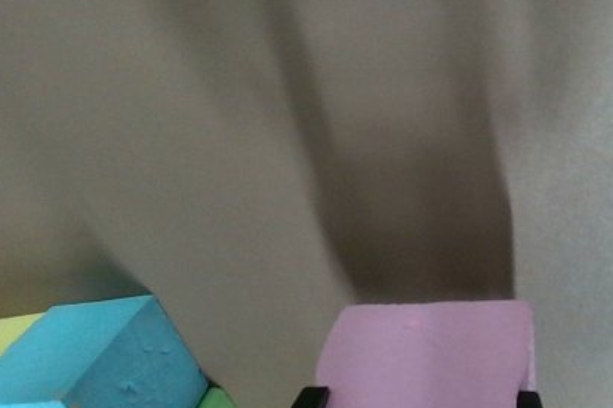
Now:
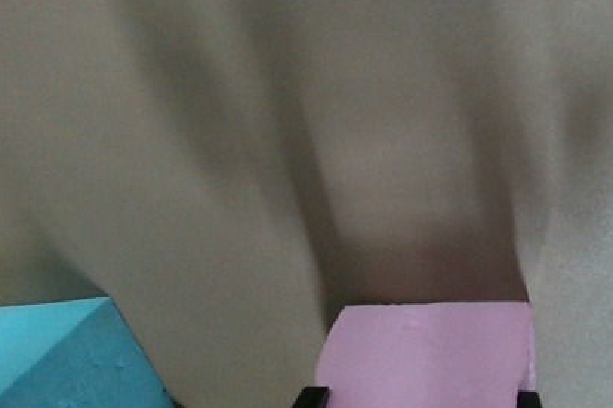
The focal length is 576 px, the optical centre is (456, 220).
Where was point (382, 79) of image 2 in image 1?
[379, 120]
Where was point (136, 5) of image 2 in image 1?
[181, 65]
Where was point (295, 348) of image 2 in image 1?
[311, 332]
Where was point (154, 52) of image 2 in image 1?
[195, 101]
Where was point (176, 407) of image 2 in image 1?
[210, 384]
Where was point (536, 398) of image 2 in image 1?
on the gripper
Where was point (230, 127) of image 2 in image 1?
[257, 158]
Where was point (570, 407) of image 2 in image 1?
[538, 373]
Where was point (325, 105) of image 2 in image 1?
[334, 140]
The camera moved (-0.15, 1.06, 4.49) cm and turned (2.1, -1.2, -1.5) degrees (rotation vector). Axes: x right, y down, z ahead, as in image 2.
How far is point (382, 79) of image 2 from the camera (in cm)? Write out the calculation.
Match in image 1: (379, 120)
Lens distortion: small
Without the rotation = (379, 120) rotated by (-2.1, 1.2, 1.5) degrees = (394, 140)
Parallax in y = 140 - 79 = 61 px
Pixels from centre = 140 - 220 = -80 px
Depth = (focal length * move down - pixels from centre * move ahead) / parallax = (576 * 1.06 - (-80) * 4.49) / 61 = (610.56 - (-359.2)) / 61 = 969.76 / 61 = 15.9 cm
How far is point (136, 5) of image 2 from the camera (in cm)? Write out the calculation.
Match in image 1: (181, 65)
Lens distortion: small
Without the rotation = (181, 65) rotated by (-2.1, 1.2, 1.5) degrees = (202, 82)
Parallax in y = 82 - 5 = 77 px
Pixels from centre = 82 - 220 = -138 px
Depth = (focal length * move down - pixels from centre * move ahead) / parallax = (576 * 1.06 - (-138) * 4.49) / 77 = (610.56 - (-619.62)) / 77 = 1230.18 / 77 = 16.0 cm
